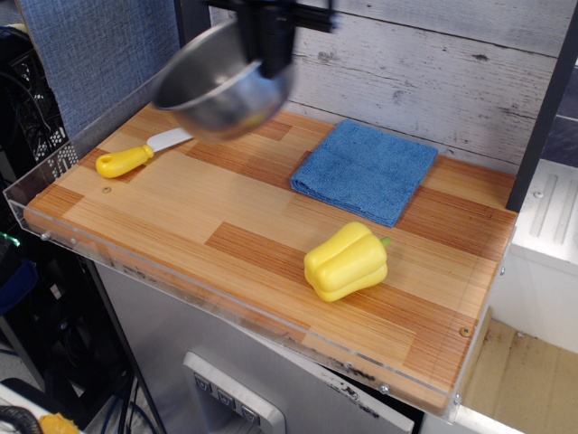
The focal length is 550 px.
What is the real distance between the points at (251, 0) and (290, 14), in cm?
3.0
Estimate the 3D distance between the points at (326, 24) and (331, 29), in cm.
0.5
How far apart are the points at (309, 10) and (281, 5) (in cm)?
1.8
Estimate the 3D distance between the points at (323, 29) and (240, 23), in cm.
5.8
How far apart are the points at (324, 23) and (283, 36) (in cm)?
3.0
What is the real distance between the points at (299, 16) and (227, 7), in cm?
5.8
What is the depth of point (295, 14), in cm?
34.3
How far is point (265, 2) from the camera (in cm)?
35.2
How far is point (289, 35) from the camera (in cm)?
37.3
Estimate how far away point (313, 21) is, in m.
0.339
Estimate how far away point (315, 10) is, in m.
0.340
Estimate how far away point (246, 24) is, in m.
0.357
